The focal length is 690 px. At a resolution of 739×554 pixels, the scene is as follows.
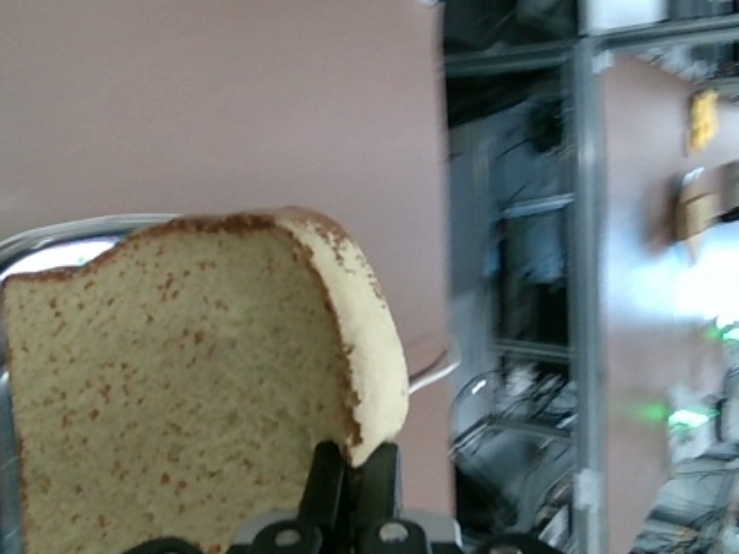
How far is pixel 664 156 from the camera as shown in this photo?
1.693 m

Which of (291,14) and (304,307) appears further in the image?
(291,14)

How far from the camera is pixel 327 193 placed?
64.8 cm

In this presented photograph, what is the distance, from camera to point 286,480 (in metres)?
0.162

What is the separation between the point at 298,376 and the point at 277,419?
12mm

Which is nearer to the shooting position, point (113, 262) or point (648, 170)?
point (113, 262)

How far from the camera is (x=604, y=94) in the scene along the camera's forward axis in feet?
4.292

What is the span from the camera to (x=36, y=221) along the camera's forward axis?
1.413 ft

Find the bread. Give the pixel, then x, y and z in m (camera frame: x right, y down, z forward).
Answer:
(168,385), at (-0.052, 0.028, 0.180)

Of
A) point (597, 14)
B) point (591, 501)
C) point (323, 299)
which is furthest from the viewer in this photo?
point (591, 501)

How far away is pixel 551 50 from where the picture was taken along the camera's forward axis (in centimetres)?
132.7

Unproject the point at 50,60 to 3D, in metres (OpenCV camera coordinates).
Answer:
(-0.201, -0.136, 0.429)

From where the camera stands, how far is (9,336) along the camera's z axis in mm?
218

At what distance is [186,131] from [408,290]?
13.25 inches

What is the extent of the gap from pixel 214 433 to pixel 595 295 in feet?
4.139

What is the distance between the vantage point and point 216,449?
173mm

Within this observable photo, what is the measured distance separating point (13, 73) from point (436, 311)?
53.1 centimetres

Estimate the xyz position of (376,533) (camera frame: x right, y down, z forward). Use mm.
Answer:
(1, 44, 121)
